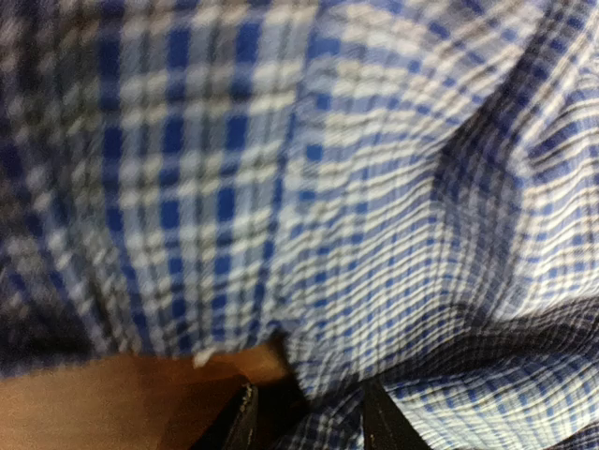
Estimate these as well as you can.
Euclidean distance the surface at (x=450, y=424) to the surface at (x=454, y=407) - 1.0 cm
the surface at (x=293, y=263) observed depth - 7.1 cm
farther one between the surface at (x=450, y=424) and the surface at (x=487, y=180) - the surface at (x=450, y=424)
